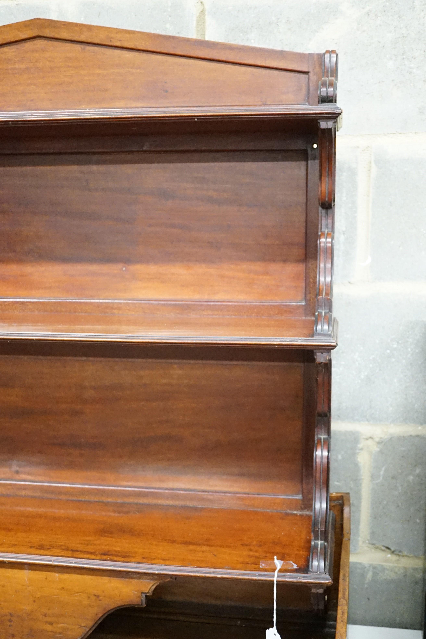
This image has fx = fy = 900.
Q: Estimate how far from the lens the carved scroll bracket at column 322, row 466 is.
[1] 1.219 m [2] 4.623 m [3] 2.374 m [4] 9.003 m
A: [1] 1.219 m
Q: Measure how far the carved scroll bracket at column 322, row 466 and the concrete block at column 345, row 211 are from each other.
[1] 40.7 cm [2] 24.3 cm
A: [1] 40.7 cm
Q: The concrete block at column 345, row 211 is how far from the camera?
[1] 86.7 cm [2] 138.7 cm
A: [2] 138.7 cm
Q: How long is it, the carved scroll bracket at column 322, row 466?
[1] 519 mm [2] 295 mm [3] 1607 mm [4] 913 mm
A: [2] 295 mm
